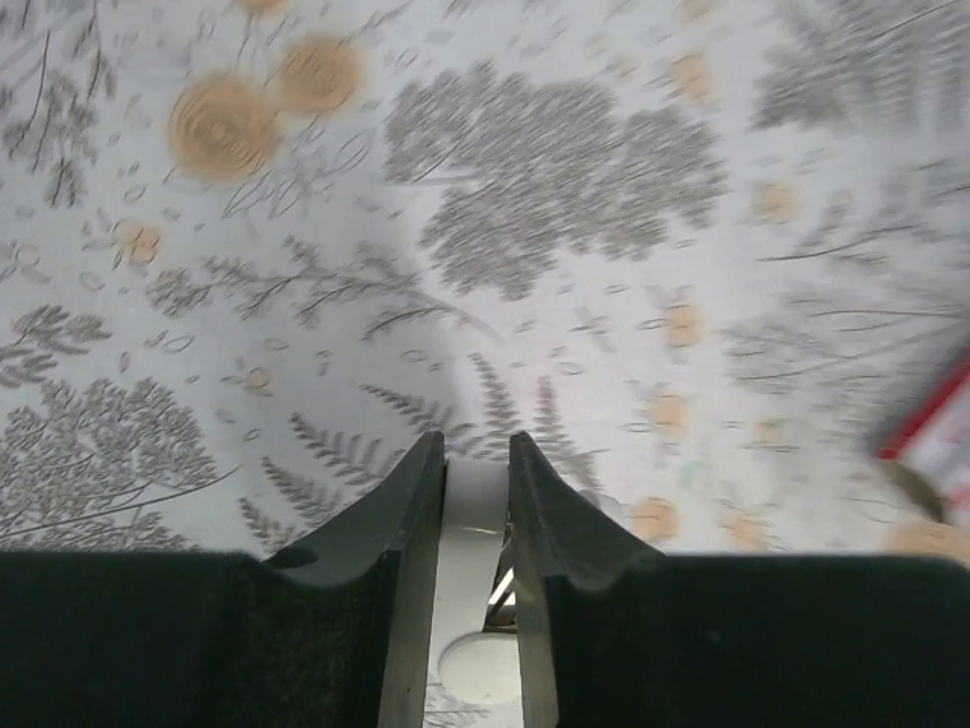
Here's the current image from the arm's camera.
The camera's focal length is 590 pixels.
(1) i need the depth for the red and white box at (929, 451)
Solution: About 9 inches.
